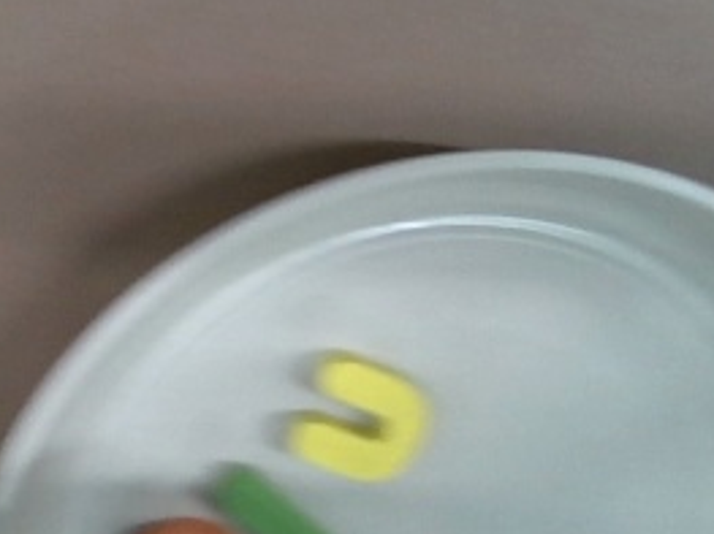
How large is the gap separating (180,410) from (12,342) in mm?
37

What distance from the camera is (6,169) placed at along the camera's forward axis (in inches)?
7.69

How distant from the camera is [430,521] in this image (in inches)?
9.29

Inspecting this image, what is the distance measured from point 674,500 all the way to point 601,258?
63mm

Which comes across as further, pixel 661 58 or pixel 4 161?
pixel 661 58

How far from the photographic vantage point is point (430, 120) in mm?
213

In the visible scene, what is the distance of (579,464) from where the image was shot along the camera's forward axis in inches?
9.42

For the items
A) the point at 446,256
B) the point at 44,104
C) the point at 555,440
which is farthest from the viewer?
the point at 555,440

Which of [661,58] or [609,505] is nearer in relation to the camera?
[661,58]

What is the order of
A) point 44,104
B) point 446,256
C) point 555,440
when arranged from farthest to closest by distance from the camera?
point 555,440, point 446,256, point 44,104

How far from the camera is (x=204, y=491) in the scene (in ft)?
0.72

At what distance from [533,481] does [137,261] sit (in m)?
0.10

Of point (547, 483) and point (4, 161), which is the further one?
point (547, 483)

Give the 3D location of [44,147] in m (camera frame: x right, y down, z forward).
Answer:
(-0.060, -0.023, 0.196)

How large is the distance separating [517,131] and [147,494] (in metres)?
0.11

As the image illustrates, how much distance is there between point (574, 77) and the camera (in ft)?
0.71

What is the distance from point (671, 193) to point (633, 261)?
0.02m

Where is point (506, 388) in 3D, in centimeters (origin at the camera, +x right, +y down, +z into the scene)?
(3.0, 2.6, 23.0)

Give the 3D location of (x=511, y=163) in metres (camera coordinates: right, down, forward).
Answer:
(0.026, -0.018, 0.191)

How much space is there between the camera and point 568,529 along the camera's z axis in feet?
0.80

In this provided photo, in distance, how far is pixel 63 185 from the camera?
0.653 ft

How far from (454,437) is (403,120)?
0.227 ft

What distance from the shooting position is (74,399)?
19.1cm
